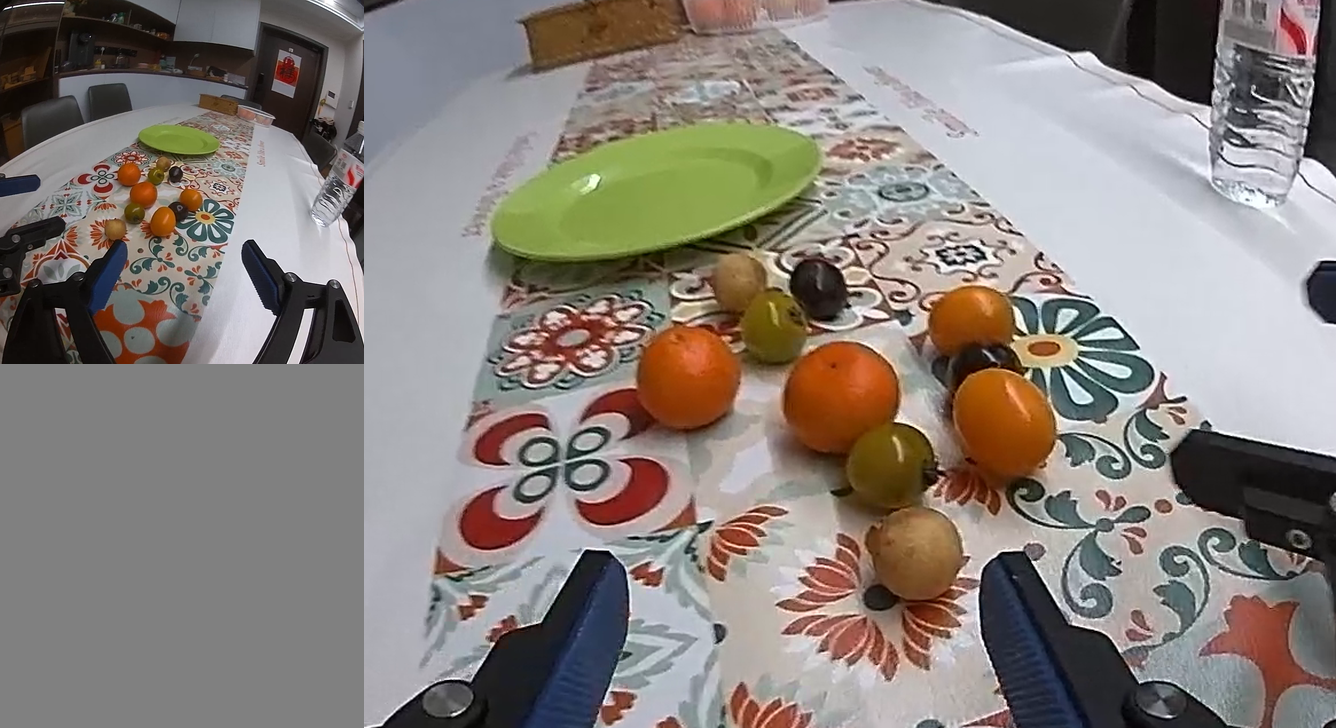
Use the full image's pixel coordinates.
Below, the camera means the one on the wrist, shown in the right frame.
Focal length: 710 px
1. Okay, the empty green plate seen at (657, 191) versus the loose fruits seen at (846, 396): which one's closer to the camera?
Should be the loose fruits.
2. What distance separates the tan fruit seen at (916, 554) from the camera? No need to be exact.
It's 19 cm away.
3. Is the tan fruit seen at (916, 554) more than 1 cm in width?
yes
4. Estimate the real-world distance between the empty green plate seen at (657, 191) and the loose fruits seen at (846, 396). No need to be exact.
That's roughly 30 cm.
